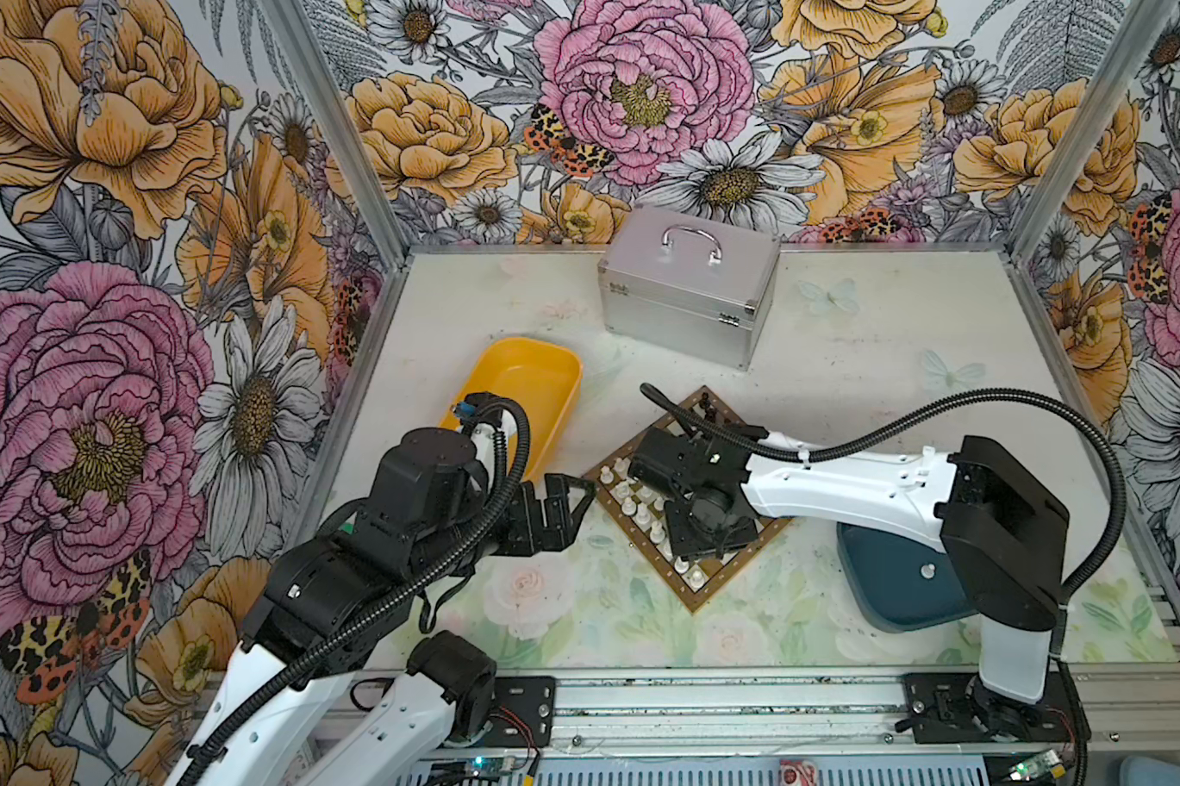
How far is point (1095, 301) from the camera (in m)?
1.08
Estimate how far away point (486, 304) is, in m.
1.17
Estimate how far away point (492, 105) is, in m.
1.06
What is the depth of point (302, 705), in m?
0.41
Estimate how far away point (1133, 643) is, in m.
0.80
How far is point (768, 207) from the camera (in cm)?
122.3
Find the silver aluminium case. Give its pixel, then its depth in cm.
(665, 278), 99.3 cm
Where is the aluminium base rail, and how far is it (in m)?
(865, 714), 0.767 m
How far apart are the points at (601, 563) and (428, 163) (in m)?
0.73
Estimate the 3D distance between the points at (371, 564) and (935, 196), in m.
1.09
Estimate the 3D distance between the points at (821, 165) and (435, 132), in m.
0.66
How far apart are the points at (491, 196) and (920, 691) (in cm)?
100.5
